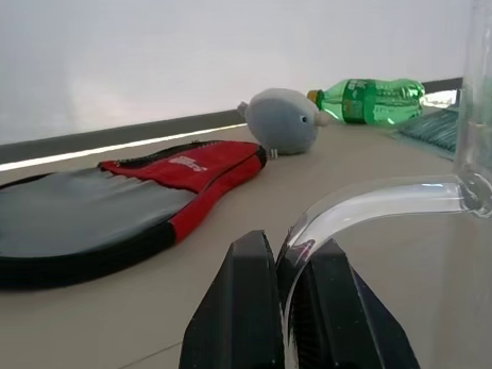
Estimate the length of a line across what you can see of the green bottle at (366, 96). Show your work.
Physical span: about 5.8 cm
Opposite edges: (366, 80), (366, 122)
Span in the image = 122 - 80 = 42 px
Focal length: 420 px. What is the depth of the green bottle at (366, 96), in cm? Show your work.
Depth = focal length * physical span / span in the image = 420 * 5.8 / 42 = 58.0 cm
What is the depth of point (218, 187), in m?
0.34
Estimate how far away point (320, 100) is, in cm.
62.1
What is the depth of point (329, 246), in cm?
7.9
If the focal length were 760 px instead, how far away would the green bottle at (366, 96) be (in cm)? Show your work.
Depth = focal length * physical span / span in the image = 760 * 5.8 / 42 = 105.0 cm
